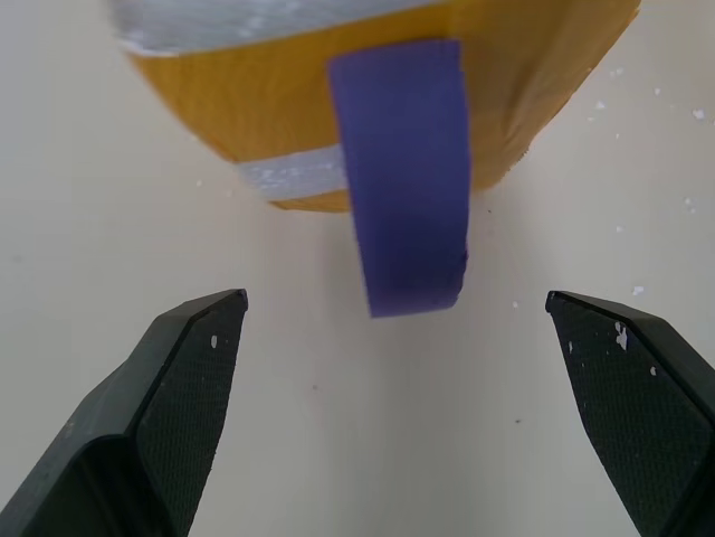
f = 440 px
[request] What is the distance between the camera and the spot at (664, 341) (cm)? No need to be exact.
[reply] 7 cm.
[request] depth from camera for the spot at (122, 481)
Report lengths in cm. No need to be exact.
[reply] 6 cm.
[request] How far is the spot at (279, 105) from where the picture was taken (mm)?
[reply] 85 mm.
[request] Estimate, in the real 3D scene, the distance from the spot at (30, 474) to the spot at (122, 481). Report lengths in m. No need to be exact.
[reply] 0.01 m.
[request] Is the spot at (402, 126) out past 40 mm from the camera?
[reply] Yes.
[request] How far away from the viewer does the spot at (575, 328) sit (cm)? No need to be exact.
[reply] 9 cm.
